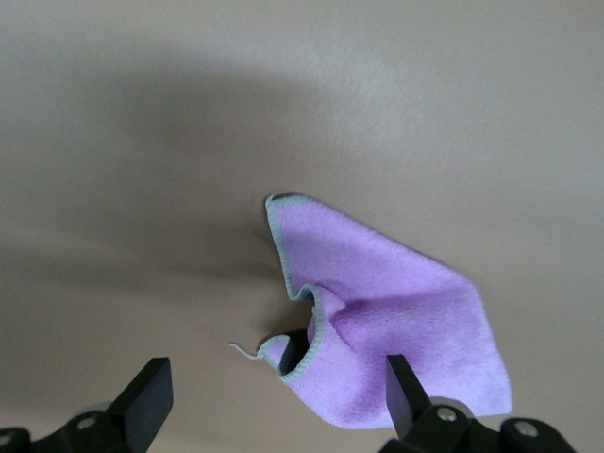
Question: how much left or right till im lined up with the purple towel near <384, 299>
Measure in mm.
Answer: right: 62 mm

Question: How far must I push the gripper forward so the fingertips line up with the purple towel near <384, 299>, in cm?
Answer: 6.6 cm

